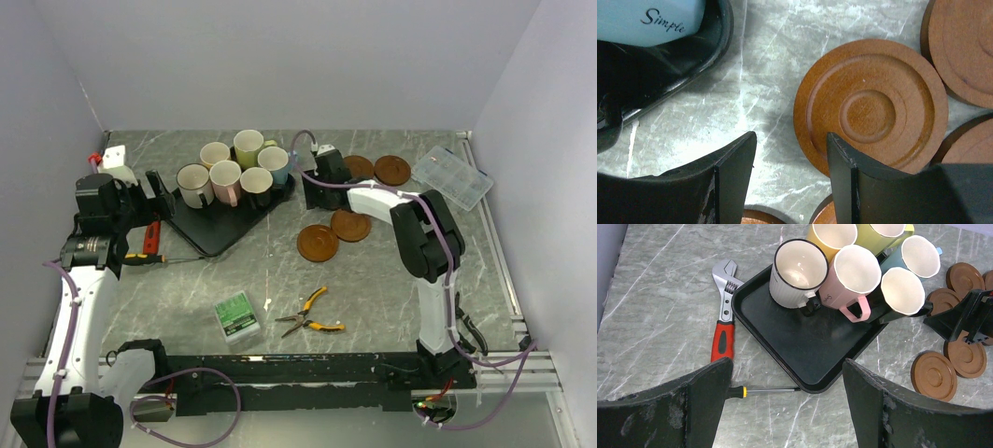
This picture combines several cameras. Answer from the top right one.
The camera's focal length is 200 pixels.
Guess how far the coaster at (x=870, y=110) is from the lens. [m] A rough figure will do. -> approx. 0.15 meters
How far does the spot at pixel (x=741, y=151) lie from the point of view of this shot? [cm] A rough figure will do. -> approx. 12 centimeters
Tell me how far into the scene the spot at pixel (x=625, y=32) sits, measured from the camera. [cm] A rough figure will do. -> approx. 10 centimeters
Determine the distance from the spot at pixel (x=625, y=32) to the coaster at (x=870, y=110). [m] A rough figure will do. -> approx. 0.15 meters
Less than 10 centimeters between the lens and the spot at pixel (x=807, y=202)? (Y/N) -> N
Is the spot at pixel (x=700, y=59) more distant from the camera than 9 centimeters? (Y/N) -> Y
